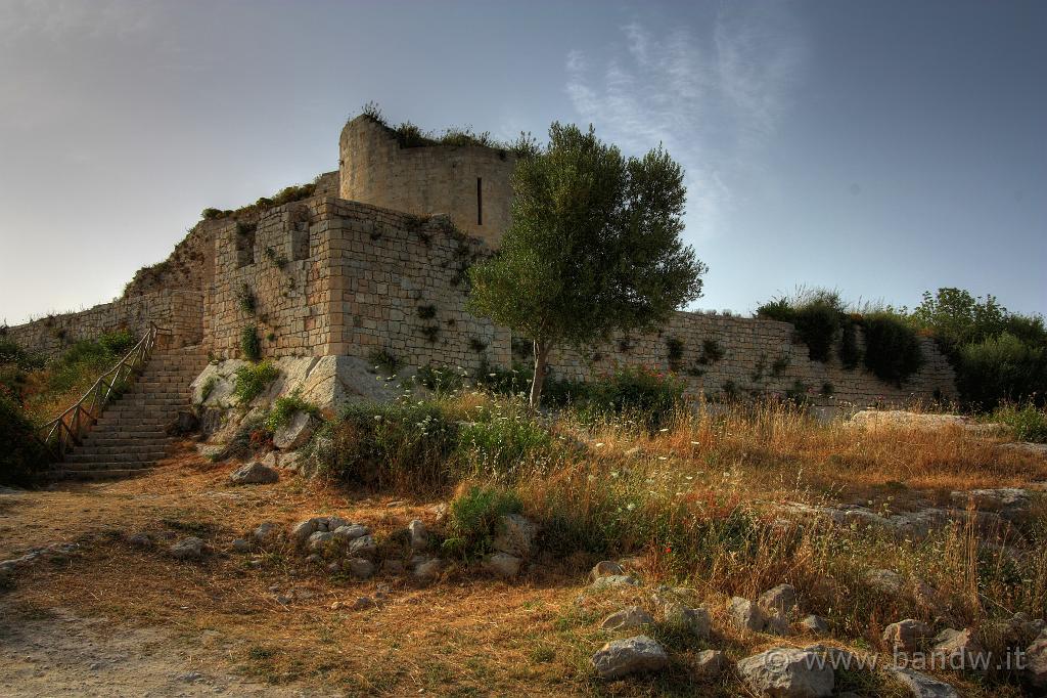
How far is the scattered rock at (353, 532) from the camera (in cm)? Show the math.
Edges: (333, 536), (368, 528)
Actual span ≈ 37.4 cm
Span in the image = sqrt((368 - 333)^2 + (536 - 528)^2) = 36 px
Focal length ≈ 690 px
Depth = focal length * actual span / span in the image = 690 * 37.4 / 36 = 716.8 cm
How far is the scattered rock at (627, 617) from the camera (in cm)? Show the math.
Edges: (601, 625), (652, 618)
Actual span ≈ 38.3 cm
Span in the image = sqrt((652 - 601)^2 + (625 - 618)^2) = 51 px
Depth = focal length * actual span / span in the image = 690 * 38.3 / 51 = 518.2 cm
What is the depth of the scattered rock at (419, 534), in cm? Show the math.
Edges: (416, 519), (420, 550)
Actual span ≈ 32.7 cm
Span in the image = sqrt((420 - 416)^2 + (550 - 519)^2) = 31 px
Depth = focal length * actual span / span in the image = 690 * 32.7 / 31 = 727.8 cm
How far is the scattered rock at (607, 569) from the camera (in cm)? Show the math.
Edges: (590, 575), (623, 568)
Actual span ≈ 30.9 cm
Span in the image = sqrt((623 - 590)^2 + (575 - 568)^2) = 34 px
Depth = focal length * actual span / span in the image = 690 * 30.9 / 34 = 627.1 cm
